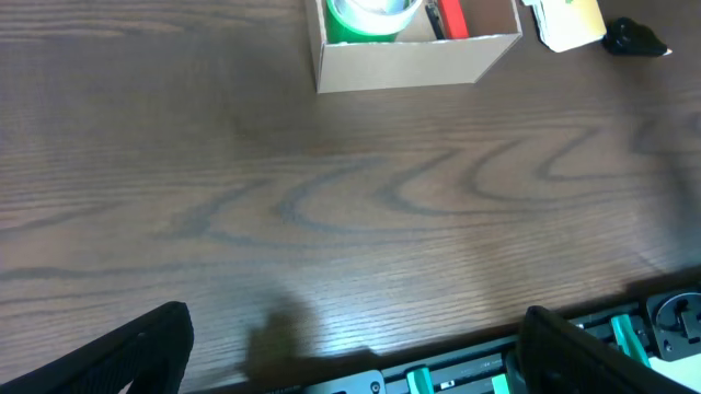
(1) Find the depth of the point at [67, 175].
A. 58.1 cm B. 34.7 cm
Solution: B
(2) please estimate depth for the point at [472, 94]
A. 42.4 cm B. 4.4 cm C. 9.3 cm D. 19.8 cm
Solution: A
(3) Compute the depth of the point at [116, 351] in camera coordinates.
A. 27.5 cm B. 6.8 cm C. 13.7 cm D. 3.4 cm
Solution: B
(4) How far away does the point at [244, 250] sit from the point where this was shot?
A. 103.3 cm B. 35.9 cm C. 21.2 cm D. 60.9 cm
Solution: B
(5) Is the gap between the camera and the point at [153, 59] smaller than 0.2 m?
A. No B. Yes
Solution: A
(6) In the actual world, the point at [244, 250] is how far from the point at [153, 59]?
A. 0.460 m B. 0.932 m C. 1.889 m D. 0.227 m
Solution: D
